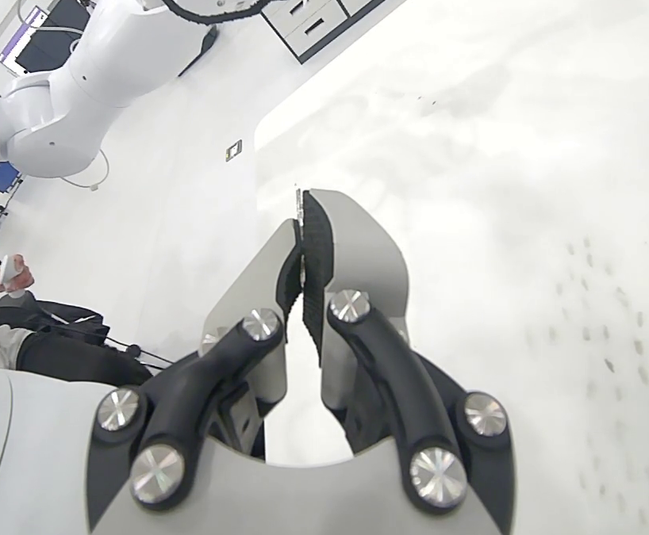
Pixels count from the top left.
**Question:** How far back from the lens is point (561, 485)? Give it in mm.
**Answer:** about 207 millimetres

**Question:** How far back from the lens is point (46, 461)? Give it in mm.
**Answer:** about 312 millimetres

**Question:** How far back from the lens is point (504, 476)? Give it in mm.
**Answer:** about 68 millimetres

